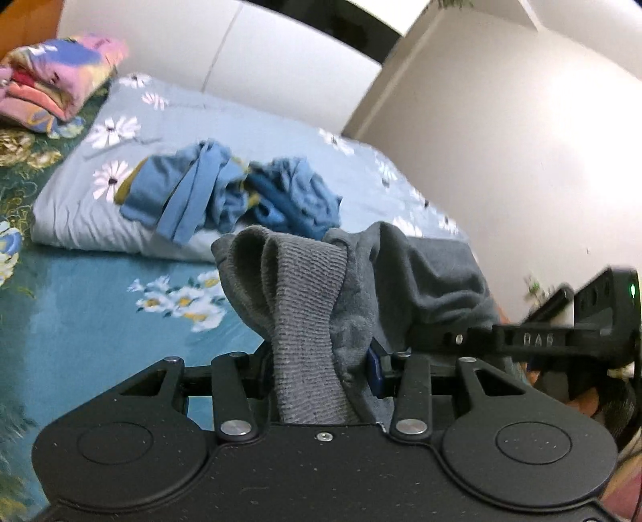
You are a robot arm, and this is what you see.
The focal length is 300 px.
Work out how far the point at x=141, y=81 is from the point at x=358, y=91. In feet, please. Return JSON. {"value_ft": 4.7}
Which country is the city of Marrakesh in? Marrakesh is in Morocco.
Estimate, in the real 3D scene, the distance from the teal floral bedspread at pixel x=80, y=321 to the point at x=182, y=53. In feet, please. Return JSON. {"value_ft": 5.3}
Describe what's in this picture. A black gripper holds a grey ribbed garment over a bed with a floral sheet and pillow, with blue clothing lying on the pillow and another gripper-like device labelled UMI at the right.
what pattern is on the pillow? It has white daisy-like flowers on a light blue-grey background.
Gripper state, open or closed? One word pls Closed
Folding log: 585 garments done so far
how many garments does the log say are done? 585 garments
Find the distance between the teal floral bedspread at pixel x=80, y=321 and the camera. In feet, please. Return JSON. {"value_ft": 1.2}
